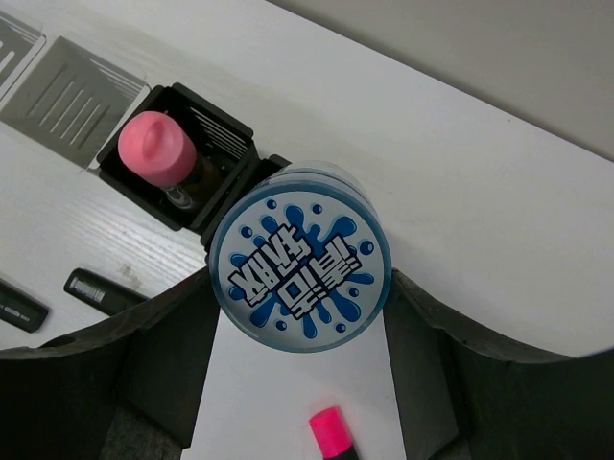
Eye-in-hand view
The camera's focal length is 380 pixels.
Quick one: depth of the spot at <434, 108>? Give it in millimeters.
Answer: 379 millimeters
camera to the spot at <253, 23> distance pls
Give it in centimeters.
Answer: 39.1 centimeters
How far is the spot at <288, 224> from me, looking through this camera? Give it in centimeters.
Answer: 12.2 centimeters
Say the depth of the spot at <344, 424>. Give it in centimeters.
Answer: 32.0 centimeters
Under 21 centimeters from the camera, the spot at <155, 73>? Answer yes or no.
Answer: no
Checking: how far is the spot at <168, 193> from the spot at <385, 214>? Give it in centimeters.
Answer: 19.3 centimeters
